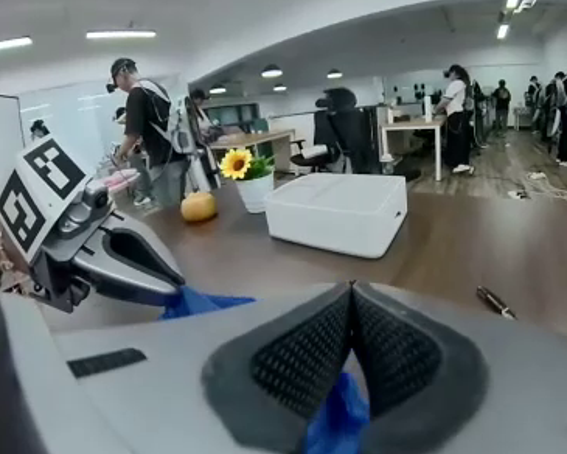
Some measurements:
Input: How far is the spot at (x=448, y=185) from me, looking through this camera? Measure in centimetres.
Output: 220.3 cm
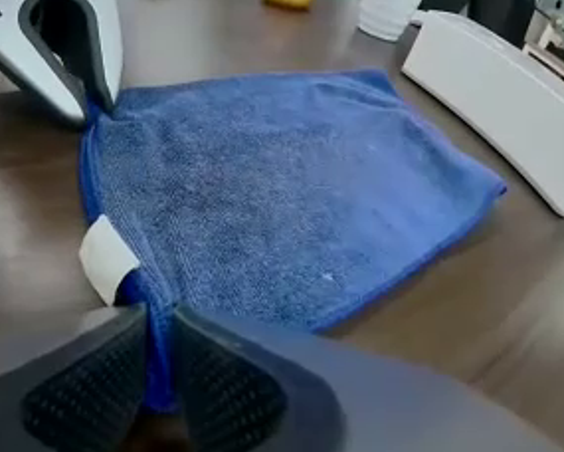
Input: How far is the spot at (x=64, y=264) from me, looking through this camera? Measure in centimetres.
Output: 10.7 cm
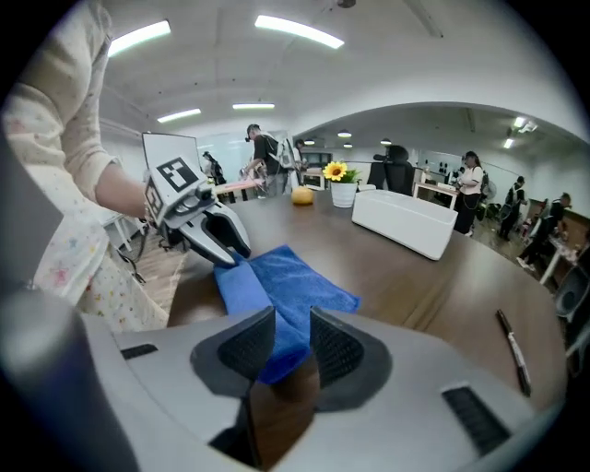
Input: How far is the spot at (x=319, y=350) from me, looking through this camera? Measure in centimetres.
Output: 8.8 cm
